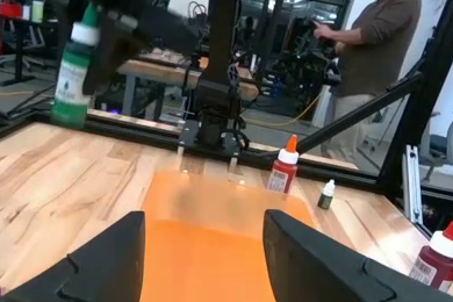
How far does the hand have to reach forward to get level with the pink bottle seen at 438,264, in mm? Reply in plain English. Moving straight along its axis, the tool tip reaches the level of the pink bottle seen at 438,264 after 213 millimeters.
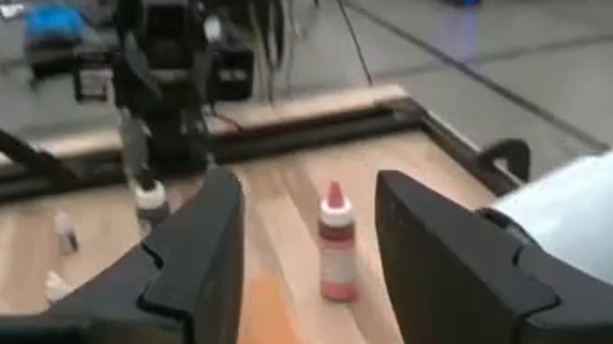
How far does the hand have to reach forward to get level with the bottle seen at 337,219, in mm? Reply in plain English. Moving straight along its axis, the tool tip reaches the level of the bottle seen at 337,219 after 344 millimeters.
